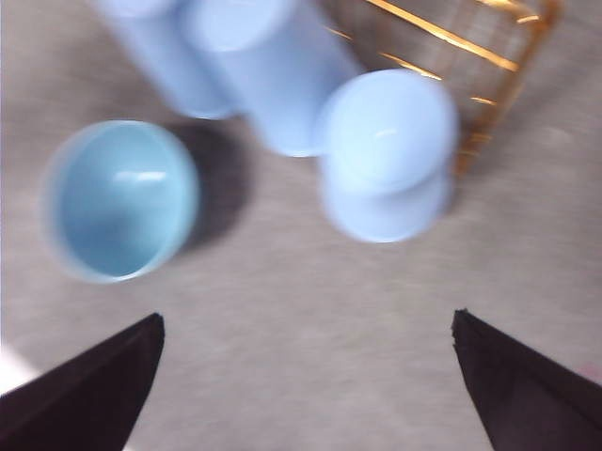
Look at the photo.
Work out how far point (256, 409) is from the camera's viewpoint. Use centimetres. Roughly 33.9 cm.
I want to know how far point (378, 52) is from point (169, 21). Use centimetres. Straight line: 17.5 cm.
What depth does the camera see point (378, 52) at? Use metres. About 0.341 m from the camera.
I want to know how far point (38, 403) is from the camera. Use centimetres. It's roughly 7.7 cm from the lens.
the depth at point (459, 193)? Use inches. 12.6 in from the camera.
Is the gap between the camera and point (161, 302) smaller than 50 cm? Yes
